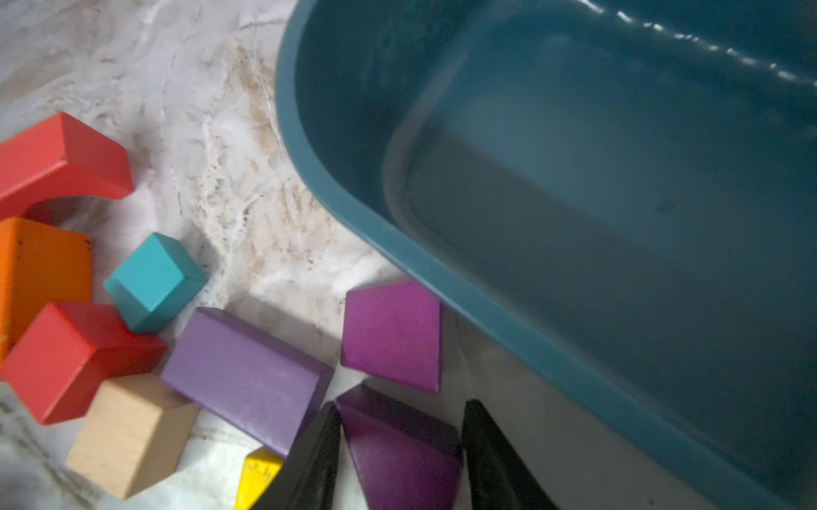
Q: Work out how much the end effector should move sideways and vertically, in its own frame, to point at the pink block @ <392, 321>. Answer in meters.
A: To line the gripper up with the pink block @ <392, 321> in its own frame, it should move 0.004 m to the left and 0.027 m up.
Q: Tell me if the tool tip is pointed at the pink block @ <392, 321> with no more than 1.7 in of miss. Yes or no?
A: Yes.
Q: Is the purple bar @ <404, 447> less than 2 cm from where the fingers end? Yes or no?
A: Yes.
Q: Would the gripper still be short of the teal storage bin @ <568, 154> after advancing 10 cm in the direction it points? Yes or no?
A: No.
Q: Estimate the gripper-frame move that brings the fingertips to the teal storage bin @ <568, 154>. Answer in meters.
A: You'd move 0.069 m to the right, 0.068 m up and 0.064 m forward.
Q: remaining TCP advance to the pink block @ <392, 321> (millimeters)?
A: Around 13 mm to go.
